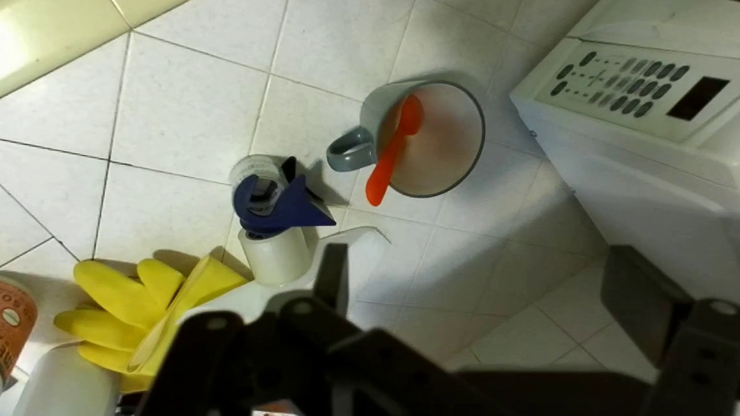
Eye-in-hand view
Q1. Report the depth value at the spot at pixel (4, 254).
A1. 41 centimetres

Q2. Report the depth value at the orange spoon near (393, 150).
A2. 39 centimetres

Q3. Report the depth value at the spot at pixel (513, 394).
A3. 9 centimetres

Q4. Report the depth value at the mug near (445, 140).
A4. 43 centimetres

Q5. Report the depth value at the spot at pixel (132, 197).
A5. 42 centimetres

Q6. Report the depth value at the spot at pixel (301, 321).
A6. 11 centimetres

